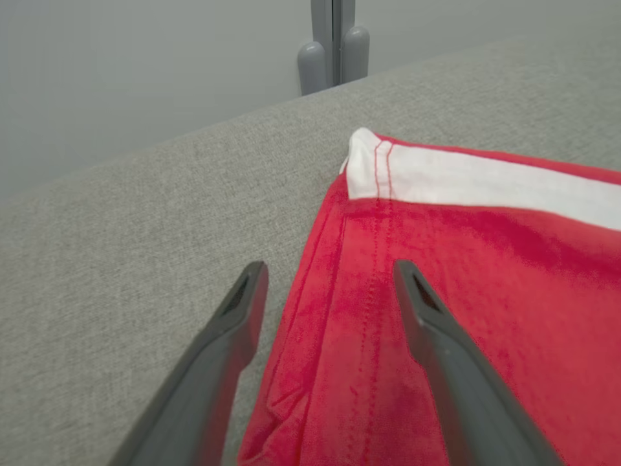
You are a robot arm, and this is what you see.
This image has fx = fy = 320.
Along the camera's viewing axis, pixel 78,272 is 14.2 cm out.
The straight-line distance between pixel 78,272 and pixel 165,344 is 5.6 cm.
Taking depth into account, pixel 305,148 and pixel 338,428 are 12.9 cm apart.
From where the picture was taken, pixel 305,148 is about 17.2 cm away.
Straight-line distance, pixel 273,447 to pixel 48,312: 10.6 cm.
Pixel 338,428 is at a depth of 8.9 cm.
